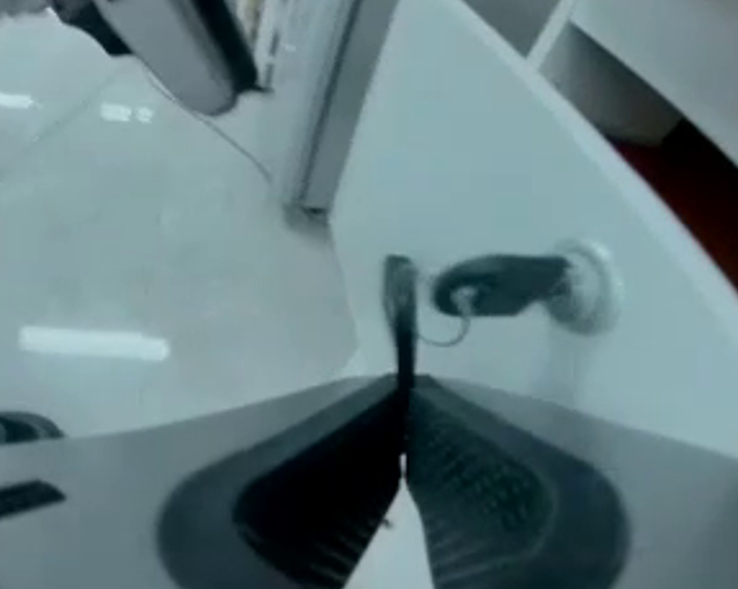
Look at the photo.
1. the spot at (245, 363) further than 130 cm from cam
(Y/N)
N
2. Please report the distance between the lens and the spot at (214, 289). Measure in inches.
approximately 29 in
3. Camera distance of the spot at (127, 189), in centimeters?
approximately 78 cm
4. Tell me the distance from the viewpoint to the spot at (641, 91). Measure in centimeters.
approximately 19 cm
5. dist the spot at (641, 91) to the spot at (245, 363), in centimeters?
approximately 68 cm
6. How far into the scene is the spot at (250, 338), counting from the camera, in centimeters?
approximately 71 cm
